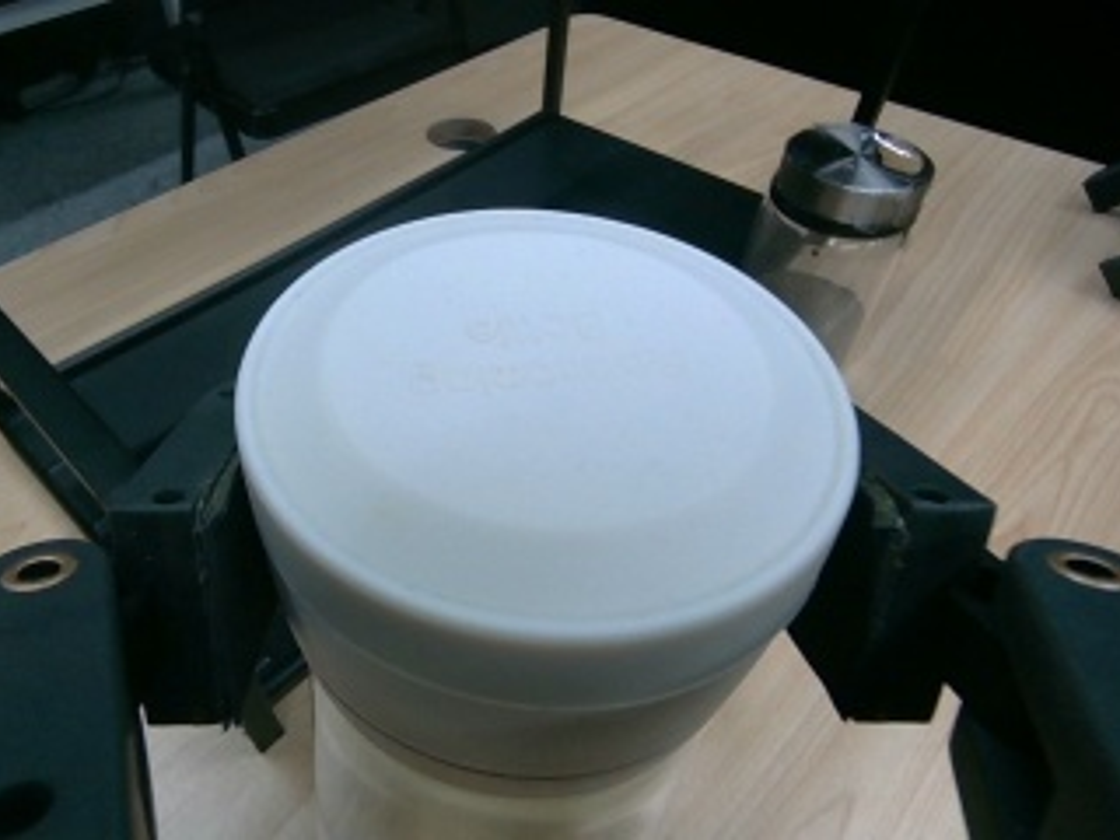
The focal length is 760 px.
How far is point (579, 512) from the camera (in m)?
0.072
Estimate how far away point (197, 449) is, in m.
0.086
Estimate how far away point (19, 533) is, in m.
0.338
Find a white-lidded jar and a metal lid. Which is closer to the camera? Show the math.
White-lidded jar: at (544, 418), depth: about 8.0 cm
Metal lid: at (855, 176), depth: about 31.2 cm
Depths: 8.0 < 31.2
Answer: white-lidded jar
